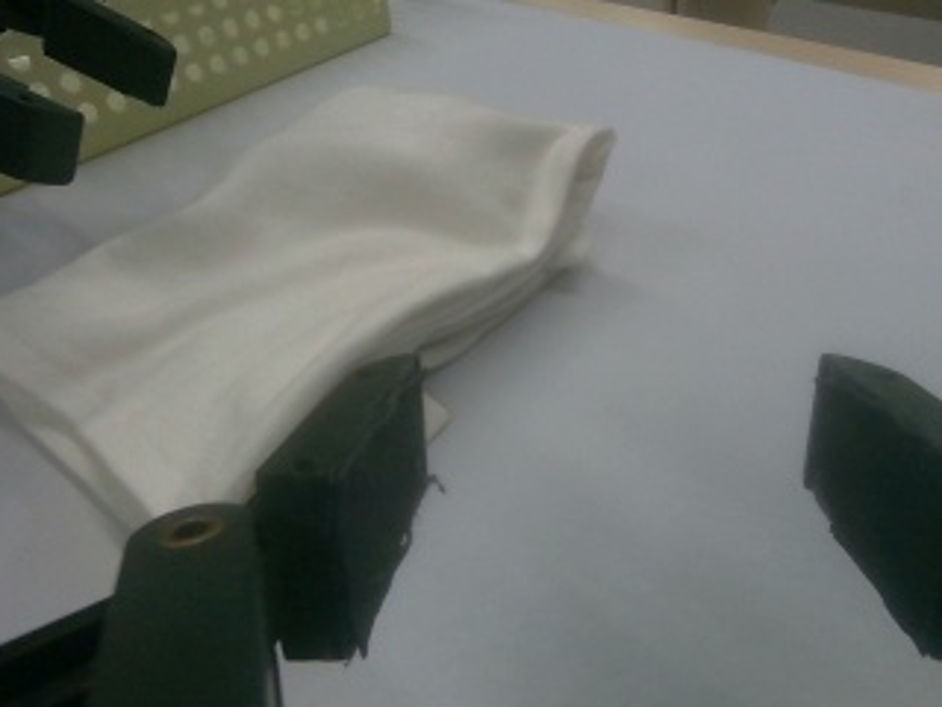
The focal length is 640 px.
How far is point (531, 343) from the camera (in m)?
0.224
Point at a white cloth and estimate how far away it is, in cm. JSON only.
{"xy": [381, 228], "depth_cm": 21.6}
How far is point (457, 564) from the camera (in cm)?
16.6
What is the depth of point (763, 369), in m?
0.210
